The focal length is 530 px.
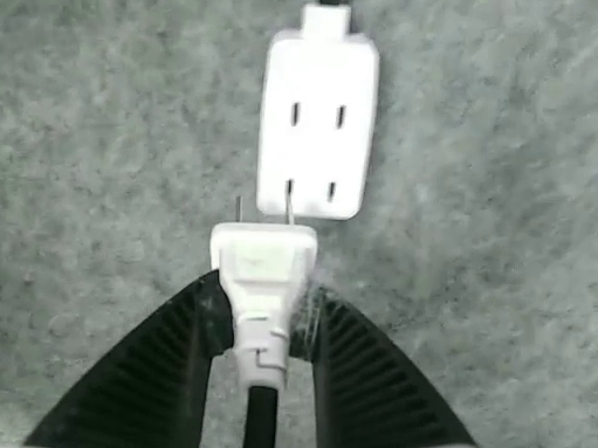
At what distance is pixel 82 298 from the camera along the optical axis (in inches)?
7.89

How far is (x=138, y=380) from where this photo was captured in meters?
0.094

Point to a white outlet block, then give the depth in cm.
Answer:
(318,137), 15.5 cm

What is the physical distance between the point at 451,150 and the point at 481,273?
5.6cm

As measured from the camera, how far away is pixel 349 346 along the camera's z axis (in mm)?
109

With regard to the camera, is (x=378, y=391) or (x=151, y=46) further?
(x=151, y=46)

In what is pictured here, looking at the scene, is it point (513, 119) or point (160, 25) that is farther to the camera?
point (513, 119)

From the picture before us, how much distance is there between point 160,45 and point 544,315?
7.31 inches

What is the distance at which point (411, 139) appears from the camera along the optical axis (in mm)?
185

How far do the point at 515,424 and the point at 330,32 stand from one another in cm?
20.7

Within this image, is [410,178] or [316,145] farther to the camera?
[410,178]

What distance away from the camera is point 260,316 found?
0.390ft

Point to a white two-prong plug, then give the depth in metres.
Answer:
(265, 268), 0.123 metres

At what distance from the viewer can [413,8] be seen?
0.532 ft

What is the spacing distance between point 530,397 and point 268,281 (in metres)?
0.184

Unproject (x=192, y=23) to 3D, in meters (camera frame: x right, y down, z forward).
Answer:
(-0.032, -0.060, 0.155)

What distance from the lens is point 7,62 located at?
154mm

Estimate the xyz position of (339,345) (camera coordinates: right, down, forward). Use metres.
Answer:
(0.008, 0.025, 0.110)

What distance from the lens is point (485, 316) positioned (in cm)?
22.5
